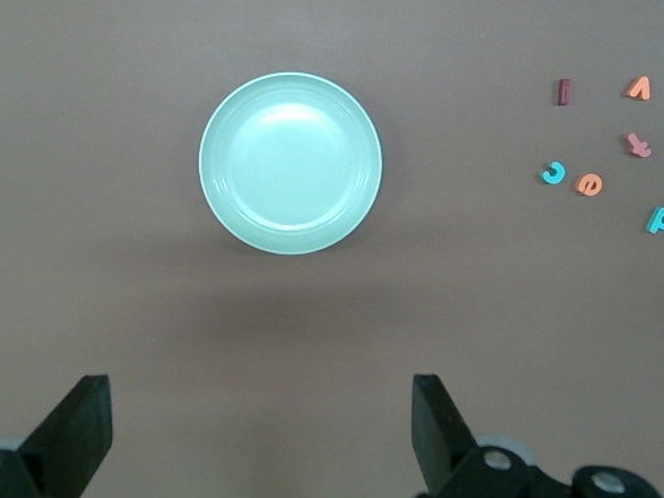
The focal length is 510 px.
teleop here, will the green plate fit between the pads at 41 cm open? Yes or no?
yes
